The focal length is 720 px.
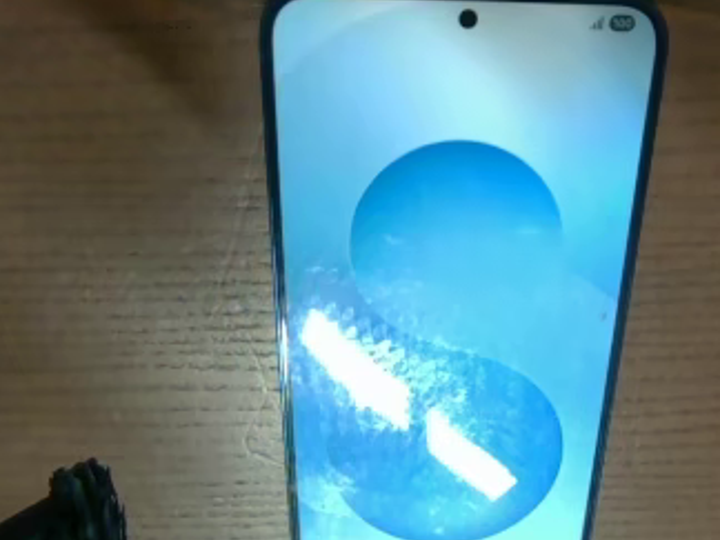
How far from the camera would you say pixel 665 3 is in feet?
0.446

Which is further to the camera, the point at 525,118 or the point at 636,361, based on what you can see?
the point at 636,361

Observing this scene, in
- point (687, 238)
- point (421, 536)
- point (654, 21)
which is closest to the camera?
point (654, 21)

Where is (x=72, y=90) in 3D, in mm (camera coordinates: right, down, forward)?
(-55, -35, 146)

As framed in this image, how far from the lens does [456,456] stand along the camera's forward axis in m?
0.170

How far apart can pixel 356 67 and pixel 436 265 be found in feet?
0.140

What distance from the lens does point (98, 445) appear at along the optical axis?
180mm

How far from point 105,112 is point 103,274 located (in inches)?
1.39

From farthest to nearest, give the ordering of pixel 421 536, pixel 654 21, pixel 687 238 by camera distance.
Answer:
pixel 421 536, pixel 687 238, pixel 654 21

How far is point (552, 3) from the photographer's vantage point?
0.129 metres

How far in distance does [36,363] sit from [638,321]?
0.455 ft

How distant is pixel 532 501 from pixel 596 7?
11.4 centimetres

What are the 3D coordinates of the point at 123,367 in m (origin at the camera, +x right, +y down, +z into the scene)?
(-0.054, 0.023, 0.171)

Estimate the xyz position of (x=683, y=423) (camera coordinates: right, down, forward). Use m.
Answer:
(0.082, 0.039, 0.174)

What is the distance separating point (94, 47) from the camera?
0.143 m

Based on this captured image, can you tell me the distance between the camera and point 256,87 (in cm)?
14.5

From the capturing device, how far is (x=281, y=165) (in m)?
0.143

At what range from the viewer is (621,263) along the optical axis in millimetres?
147

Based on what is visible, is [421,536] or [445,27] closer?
[445,27]

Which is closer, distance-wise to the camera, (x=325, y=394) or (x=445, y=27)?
(x=445, y=27)

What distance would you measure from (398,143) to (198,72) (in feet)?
0.136

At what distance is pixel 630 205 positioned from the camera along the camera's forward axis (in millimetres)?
142

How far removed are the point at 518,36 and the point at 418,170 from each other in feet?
0.102
